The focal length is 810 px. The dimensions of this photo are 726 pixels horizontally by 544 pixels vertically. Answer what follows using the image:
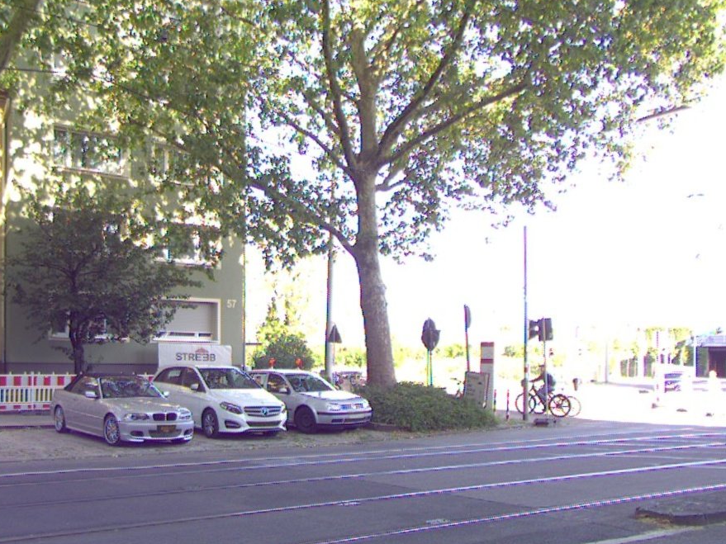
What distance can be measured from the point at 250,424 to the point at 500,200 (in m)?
13.5

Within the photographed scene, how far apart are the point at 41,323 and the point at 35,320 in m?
2.96

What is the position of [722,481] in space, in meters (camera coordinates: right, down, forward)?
(3.94, 2.28, 9.84)

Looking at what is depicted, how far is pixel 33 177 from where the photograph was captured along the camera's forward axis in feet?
88.6

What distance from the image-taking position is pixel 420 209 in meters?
26.8

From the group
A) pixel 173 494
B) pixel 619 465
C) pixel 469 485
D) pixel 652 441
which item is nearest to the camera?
pixel 173 494

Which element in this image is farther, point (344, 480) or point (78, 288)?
point (78, 288)

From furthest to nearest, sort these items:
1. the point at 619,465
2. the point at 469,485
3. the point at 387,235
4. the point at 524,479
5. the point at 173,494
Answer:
the point at 387,235 → the point at 619,465 → the point at 524,479 → the point at 469,485 → the point at 173,494

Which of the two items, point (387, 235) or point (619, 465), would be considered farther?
point (387, 235)

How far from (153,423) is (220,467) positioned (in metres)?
4.97

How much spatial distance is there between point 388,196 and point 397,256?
1927mm

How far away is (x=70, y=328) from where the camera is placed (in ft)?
91.2

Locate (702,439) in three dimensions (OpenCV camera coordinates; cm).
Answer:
(634, 312, 1677)

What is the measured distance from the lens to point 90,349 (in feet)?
91.5

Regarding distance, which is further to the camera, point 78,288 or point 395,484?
point 78,288

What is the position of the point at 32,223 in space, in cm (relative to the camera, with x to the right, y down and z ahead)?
(-1128, -172, 2675)

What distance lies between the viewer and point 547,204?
27.9 meters

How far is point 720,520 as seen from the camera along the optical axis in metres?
8.09

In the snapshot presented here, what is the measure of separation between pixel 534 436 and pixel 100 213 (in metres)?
16.2

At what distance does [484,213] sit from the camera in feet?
90.9

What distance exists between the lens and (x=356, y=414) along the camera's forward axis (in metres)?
19.4

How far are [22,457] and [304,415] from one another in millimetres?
8070

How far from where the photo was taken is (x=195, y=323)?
3152cm
